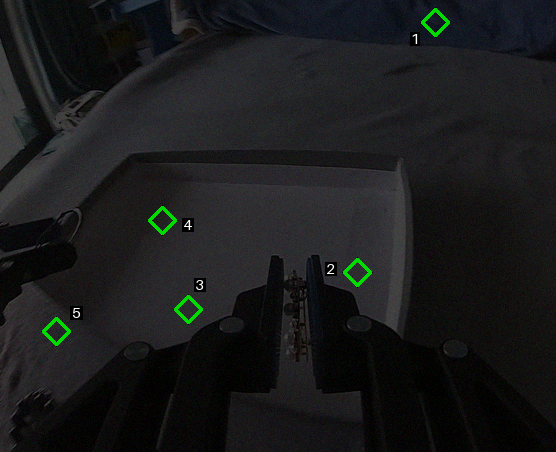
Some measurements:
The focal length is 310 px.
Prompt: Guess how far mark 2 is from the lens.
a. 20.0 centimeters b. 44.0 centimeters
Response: a

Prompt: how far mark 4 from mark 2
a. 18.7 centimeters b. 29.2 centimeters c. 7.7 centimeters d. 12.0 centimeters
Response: a

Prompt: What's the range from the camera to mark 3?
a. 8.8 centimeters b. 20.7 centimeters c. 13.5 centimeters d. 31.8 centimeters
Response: b

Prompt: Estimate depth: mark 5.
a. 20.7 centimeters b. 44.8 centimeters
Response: a

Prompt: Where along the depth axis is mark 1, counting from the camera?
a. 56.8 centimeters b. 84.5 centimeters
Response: a

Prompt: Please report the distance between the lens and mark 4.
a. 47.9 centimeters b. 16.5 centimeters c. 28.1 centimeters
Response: c

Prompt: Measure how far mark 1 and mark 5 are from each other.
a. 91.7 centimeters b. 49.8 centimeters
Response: a

